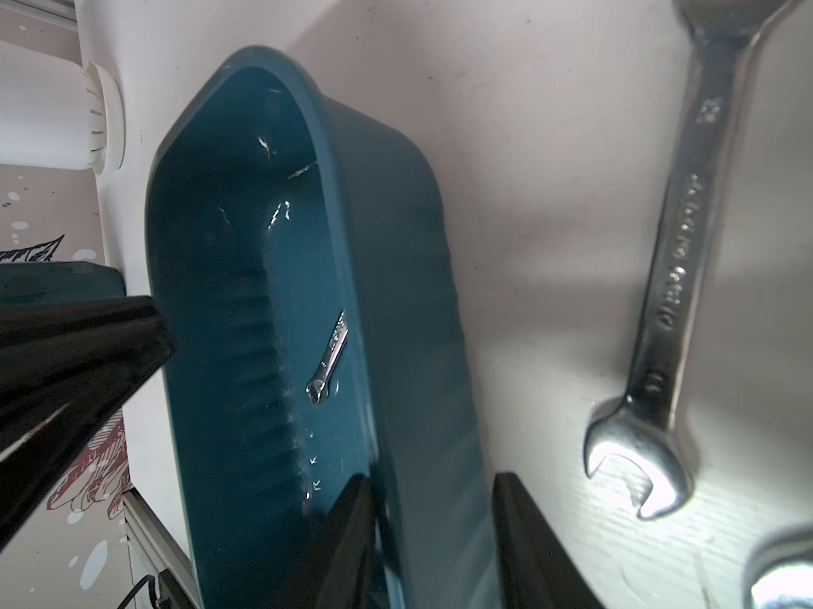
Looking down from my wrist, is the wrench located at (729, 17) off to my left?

No

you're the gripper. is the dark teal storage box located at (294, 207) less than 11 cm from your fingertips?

No

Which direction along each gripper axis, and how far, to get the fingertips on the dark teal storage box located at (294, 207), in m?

Left: 0.074 m / up: 0.036 m / forward: 0.130 m

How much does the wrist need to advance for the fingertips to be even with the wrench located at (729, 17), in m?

0.046 m

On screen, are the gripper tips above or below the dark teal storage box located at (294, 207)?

Below

